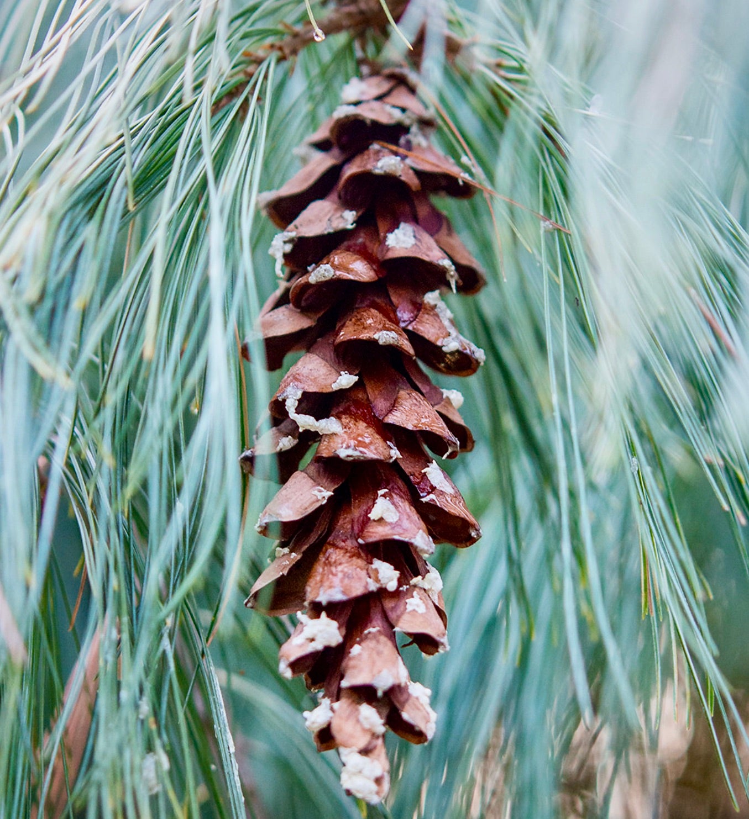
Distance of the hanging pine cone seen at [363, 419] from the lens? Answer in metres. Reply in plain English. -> The hanging pine cone seen at [363, 419] sits 0.218 m from the camera.
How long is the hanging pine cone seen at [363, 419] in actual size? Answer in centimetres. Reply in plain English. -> The physical length of the hanging pine cone seen at [363, 419] comes to roughly 14.5 cm.
